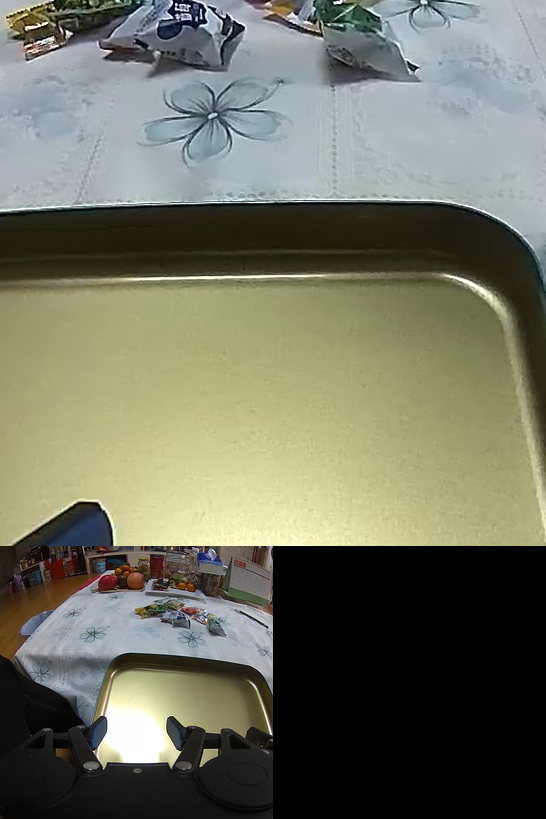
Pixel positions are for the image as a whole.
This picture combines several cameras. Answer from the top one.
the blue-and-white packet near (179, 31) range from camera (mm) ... 445
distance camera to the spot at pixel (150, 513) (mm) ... 253
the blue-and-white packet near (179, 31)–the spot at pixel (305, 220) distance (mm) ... 193
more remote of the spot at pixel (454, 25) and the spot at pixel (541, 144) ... spot at pixel (454, 25)
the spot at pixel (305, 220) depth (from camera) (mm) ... 313
